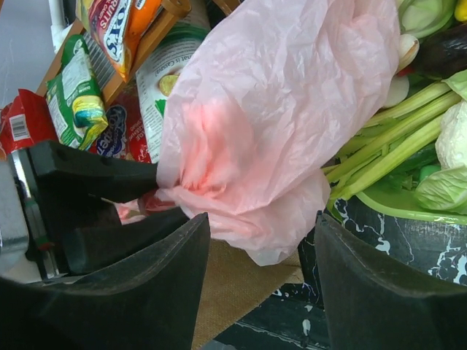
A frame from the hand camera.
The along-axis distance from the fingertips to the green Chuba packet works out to 11.4 in.
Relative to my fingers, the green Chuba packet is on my left.
